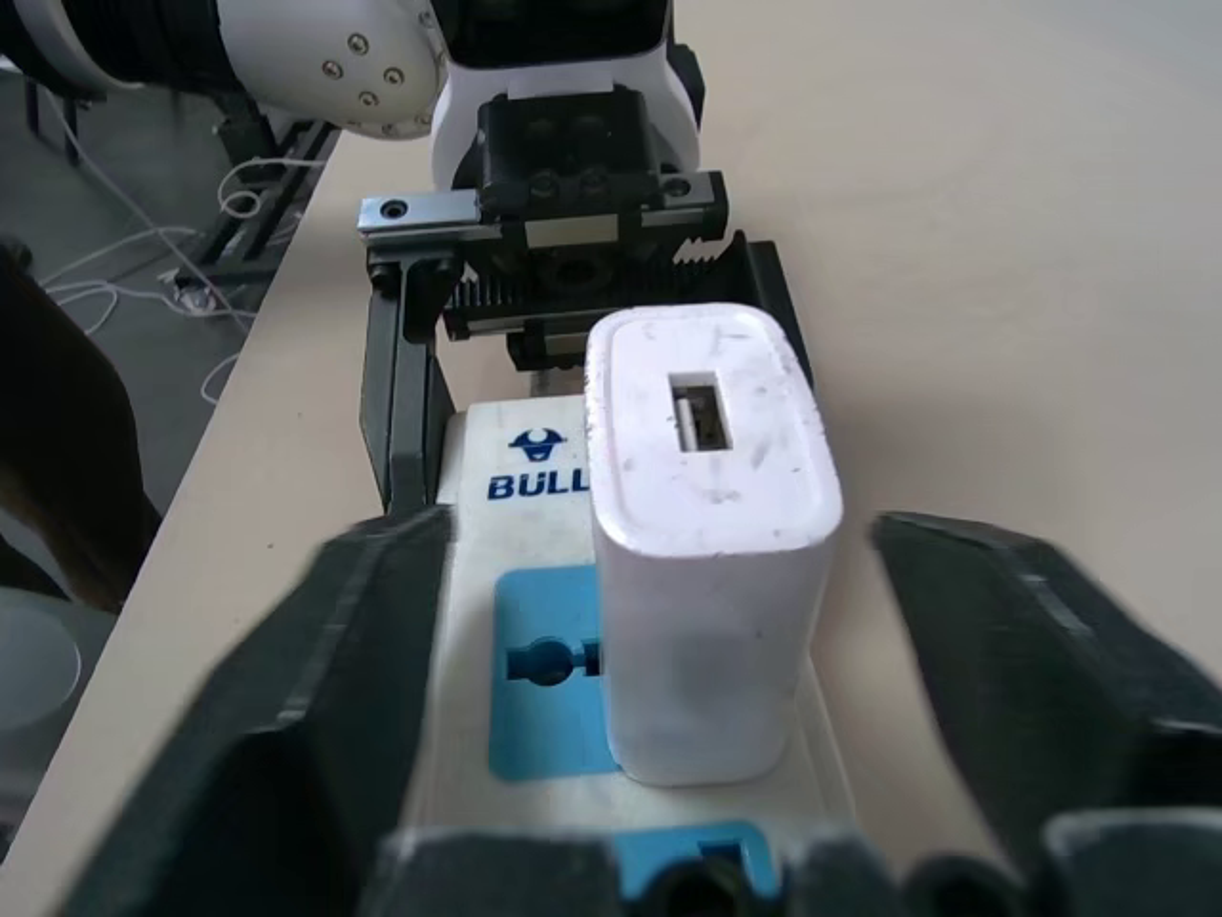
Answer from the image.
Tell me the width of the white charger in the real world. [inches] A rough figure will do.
1
